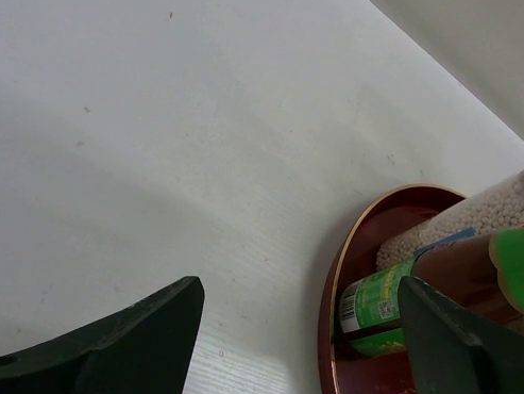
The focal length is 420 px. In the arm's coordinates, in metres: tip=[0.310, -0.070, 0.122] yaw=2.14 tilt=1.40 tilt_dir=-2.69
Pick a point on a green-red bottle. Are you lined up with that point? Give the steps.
Green-red bottle: at (479, 272)
Going straight down, the gripper lands at: (190, 345)
Offset right in the picture ≈ 0.089 m
Offset up in the picture ≈ 0.022 m
Picture right, in the arm's axes = (cos(yaw), sin(yaw)) = (cos(2.14), sin(2.14)) = (-0.539, 0.842)
Picture up, in the arm's axes = (-sin(yaw), cos(yaw)) = (-0.842, -0.539)
Move = offset right × picture right + offset up × picture up = 0.089 × (-0.539, 0.842) + 0.022 × (-0.842, -0.539) = (-0.066, 0.063) m
New position = tip + move = (0.310, -0.070) + (-0.066, 0.063) = (0.244, -0.007) m
Distance to move = √((-0.066)² + 0.063²) = 0.091 m
Lined up (within 0.02 m)? 0.091 ≥ 0.02, so no
